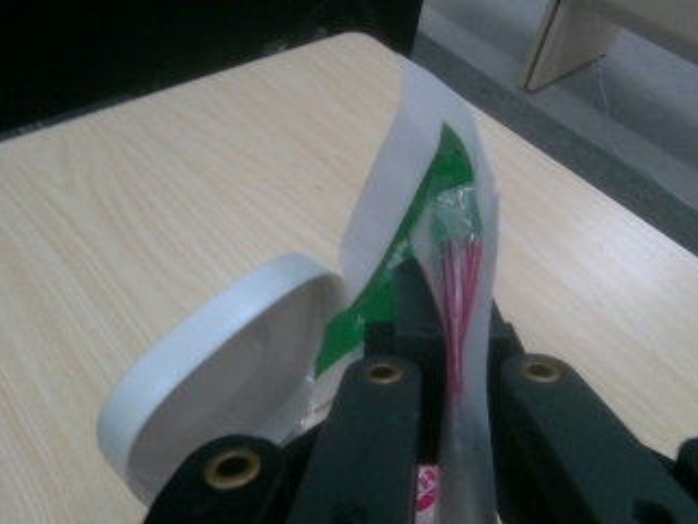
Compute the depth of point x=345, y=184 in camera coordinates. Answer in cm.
Approximately 39.5 cm

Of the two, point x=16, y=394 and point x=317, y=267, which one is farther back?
Point x=16, y=394

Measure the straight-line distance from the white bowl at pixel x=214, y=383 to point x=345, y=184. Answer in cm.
Approximately 29.5 cm

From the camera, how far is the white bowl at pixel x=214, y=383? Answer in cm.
Approximately 11.6 cm

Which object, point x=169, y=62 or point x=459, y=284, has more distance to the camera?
Point x=169, y=62

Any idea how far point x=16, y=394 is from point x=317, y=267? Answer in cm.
Approximately 24.3 cm

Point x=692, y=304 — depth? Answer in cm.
Approximately 34.3 cm

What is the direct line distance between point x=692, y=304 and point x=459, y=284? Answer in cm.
Approximately 35.7 cm

